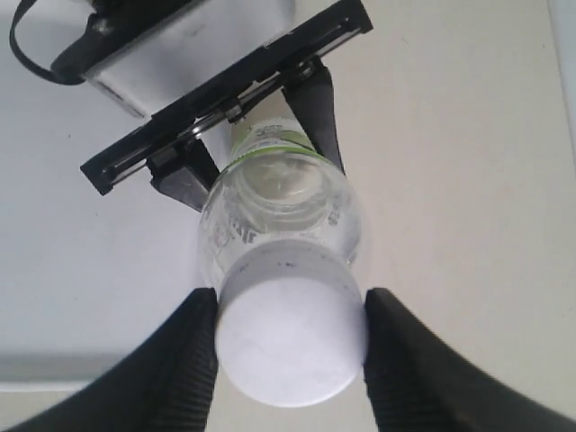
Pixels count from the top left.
Prompt: How far back from the lens is the bottle cap seen at (290, 328) (cm)?
Response: About 9.9 centimetres.

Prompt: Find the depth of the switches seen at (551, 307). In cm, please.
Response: This photo doesn't show any switches.

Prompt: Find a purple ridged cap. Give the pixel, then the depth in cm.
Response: I'd need a view that shows the purple ridged cap, and this one doesn't.

